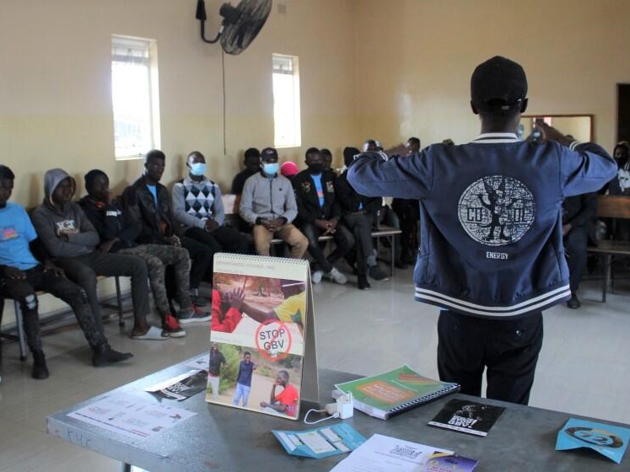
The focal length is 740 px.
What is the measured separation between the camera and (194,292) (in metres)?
6.08

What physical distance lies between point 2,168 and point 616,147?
20.3ft

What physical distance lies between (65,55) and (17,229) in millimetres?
1650

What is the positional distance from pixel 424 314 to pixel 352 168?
392cm

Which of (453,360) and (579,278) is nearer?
(453,360)

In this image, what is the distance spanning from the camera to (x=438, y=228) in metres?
2.08

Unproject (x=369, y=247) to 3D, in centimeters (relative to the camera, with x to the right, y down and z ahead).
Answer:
(52, 11, 709)

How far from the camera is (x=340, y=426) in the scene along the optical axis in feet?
5.78

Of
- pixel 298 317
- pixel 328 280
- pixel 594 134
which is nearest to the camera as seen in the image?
pixel 298 317

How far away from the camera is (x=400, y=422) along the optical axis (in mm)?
1782

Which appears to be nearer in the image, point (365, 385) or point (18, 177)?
point (365, 385)

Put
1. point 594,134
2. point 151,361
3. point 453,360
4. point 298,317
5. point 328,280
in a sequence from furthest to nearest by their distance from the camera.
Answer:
point 594,134
point 328,280
point 151,361
point 453,360
point 298,317

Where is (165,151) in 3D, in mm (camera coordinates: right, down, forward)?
(-1358, -771, 6686)

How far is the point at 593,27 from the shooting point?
333 inches

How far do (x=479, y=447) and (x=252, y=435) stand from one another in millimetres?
515

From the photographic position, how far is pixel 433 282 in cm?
211

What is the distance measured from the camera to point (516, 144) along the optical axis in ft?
6.56

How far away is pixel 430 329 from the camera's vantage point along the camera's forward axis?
550 centimetres

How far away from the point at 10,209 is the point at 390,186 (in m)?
3.50

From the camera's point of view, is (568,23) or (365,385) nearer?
(365,385)

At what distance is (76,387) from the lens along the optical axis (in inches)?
168

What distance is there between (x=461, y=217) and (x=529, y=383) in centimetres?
54

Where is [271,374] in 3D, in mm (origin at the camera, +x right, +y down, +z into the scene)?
(-111, 349, 1859)
